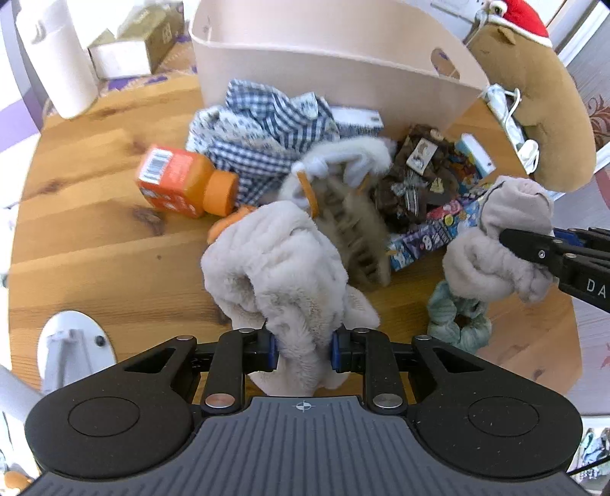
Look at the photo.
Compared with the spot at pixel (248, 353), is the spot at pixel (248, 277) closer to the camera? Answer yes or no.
No.

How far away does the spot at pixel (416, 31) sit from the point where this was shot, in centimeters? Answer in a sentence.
From the viewpoint of this photo, the spot at pixel (416, 31) is 28.6 centimeters away.

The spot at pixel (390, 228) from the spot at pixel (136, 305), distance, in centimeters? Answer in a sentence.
The estimated distance from the spot at pixel (136, 305) to the spot at pixel (390, 228) is 21.7 centimeters.

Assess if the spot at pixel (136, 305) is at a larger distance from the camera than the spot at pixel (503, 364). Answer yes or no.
No.

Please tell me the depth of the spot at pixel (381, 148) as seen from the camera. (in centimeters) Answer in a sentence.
Relative to the camera, the spot at pixel (381, 148) sits at a depth of 20.3 centimeters.

